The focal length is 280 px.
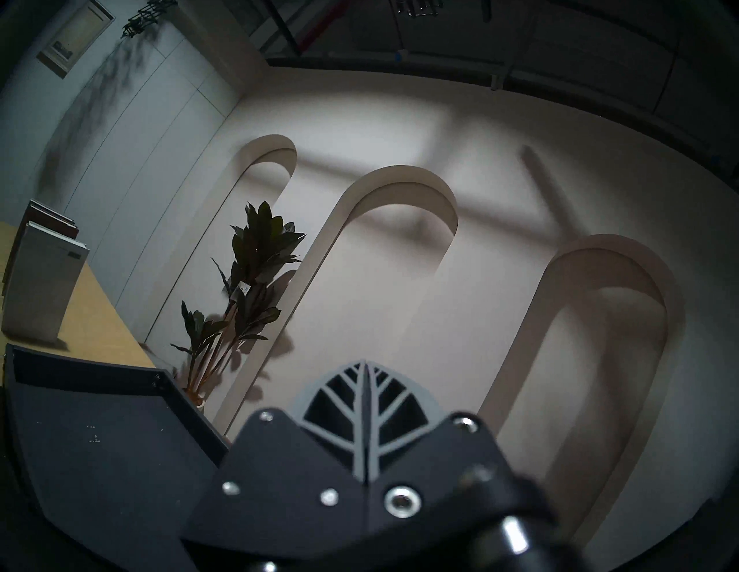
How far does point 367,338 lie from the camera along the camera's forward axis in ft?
5.632

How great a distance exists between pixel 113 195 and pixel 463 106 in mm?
2793

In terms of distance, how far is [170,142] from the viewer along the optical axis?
220.3cm

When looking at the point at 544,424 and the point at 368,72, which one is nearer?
the point at 544,424

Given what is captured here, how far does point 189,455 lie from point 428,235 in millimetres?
1638

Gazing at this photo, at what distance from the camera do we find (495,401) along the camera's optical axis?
4.609 feet

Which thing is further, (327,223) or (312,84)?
(312,84)

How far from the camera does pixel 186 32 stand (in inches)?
70.49

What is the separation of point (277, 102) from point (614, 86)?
3656 millimetres

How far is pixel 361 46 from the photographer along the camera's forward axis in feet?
12.494

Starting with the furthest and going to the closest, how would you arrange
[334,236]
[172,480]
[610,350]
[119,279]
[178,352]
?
1. [119,279]
2. [178,352]
3. [334,236]
4. [610,350]
5. [172,480]

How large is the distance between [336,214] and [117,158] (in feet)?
6.175

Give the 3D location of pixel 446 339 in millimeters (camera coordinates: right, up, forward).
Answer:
(401, -263, 1391)

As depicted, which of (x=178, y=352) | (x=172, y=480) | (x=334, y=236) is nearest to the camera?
(x=172, y=480)

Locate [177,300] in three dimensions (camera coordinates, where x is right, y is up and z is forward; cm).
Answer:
(-165.9, -11.4, 233.4)

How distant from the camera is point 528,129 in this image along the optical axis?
1564 millimetres

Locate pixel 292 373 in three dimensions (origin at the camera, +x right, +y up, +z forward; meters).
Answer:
(-0.478, -0.568, 1.816)

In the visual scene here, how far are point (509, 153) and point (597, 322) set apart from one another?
1.070m

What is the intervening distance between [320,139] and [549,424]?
235.2 centimetres

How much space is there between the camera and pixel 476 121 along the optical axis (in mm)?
1691

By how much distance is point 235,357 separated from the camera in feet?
5.764

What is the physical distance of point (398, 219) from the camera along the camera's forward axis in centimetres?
188.6
